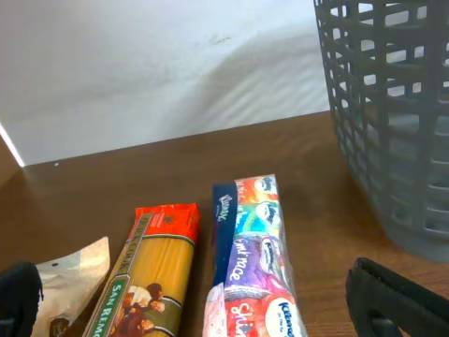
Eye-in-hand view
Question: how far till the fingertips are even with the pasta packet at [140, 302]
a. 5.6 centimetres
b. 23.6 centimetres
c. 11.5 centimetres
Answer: c. 11.5 centimetres

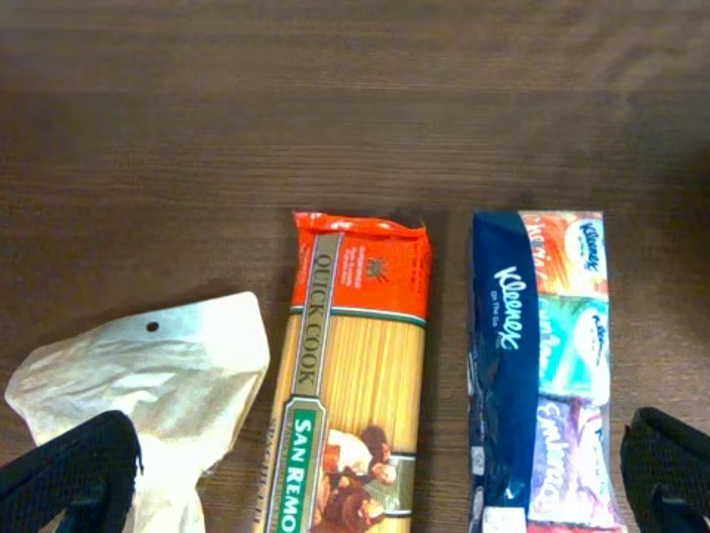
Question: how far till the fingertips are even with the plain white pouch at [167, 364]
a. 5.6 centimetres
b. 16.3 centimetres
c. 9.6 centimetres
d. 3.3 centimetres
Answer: b. 16.3 centimetres

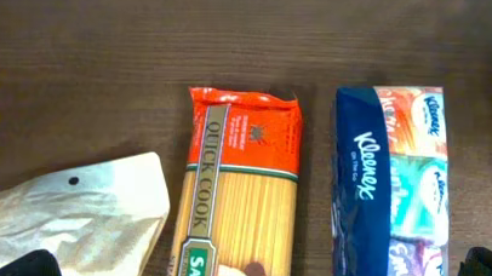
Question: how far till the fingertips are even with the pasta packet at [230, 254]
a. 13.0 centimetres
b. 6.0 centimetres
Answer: a. 13.0 centimetres

